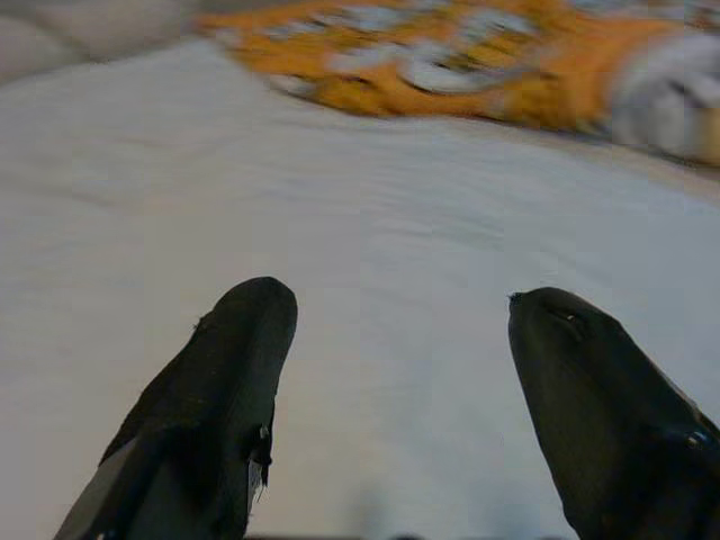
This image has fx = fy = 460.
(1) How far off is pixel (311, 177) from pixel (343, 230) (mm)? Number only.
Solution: 101
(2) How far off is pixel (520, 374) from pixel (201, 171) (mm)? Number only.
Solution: 443
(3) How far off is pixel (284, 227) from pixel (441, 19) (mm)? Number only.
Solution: 661
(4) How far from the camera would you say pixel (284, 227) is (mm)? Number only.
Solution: 379
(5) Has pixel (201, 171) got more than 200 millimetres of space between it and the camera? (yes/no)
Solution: yes
